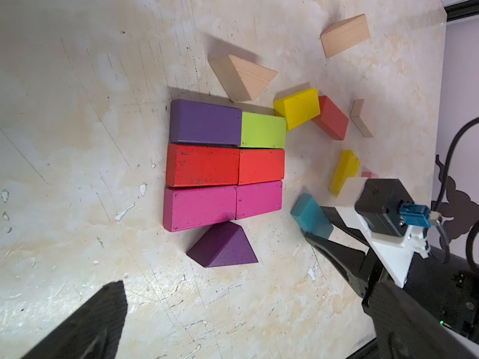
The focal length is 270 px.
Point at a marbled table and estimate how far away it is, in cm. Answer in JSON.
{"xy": [24, 123], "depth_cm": 15.0}
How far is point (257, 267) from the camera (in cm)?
27.6
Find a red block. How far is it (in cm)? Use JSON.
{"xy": [332, 118], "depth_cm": 33.1}
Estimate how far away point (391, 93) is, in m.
0.488
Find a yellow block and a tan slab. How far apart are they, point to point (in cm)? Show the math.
Yellow block: pixel (297, 107), depth ~ 28.5 cm
Tan slab: pixel (360, 123), depth ~ 39.5 cm
Offset in the image plane ~ 11.4 cm
Depth offset = 39.5 - 28.5 = 11.0 cm
Straight-line distance = sqrt(offset in the image plane**2 + depth offset**2) = sqrt(11.4**2 + 11.0**2) = 15.8 cm
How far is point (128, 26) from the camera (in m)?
0.183
